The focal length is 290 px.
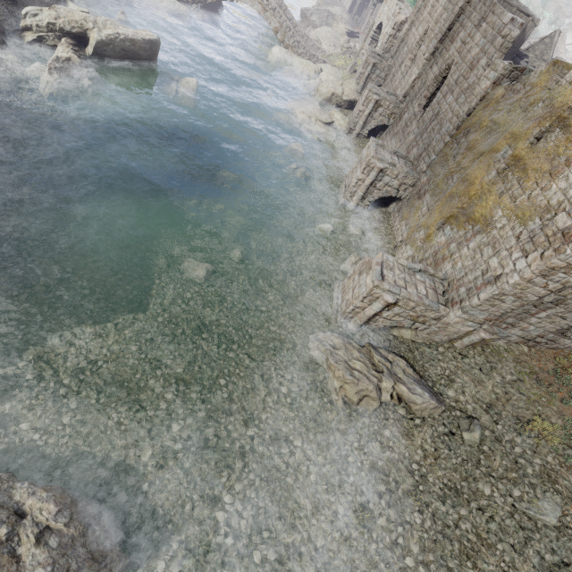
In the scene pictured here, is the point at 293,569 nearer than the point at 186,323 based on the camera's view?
Yes

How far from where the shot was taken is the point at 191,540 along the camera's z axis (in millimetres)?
7367

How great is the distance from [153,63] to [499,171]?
74.1ft

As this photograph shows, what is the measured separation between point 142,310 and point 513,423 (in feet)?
47.3

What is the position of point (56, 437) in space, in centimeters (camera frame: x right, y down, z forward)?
(-622, 411, 777)

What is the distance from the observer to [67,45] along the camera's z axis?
16.5 m

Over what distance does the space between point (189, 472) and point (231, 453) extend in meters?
1.25

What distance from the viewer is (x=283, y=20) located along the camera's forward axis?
3072 centimetres

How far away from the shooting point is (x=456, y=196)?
12.9m

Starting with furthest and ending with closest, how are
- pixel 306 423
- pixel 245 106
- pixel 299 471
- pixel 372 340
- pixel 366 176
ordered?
pixel 245 106, pixel 366 176, pixel 372 340, pixel 306 423, pixel 299 471

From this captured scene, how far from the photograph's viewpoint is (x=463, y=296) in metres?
10.8

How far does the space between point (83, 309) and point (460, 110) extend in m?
19.3

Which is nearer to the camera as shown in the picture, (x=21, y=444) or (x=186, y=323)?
(x=21, y=444)

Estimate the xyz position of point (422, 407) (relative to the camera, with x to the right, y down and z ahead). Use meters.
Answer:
(4.88, 4.37, 10.25)

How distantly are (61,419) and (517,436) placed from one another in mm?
14872

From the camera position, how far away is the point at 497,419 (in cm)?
1061

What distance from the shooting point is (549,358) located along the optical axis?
39.5 ft

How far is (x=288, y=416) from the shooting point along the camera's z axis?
983 cm

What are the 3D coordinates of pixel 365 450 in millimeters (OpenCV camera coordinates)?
(2647, 5488, 9570)

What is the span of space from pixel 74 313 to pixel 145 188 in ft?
26.8

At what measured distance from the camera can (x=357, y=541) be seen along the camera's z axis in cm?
810

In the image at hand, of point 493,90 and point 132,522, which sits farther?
point 493,90

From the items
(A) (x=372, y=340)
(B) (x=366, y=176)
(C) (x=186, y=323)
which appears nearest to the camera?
(C) (x=186, y=323)
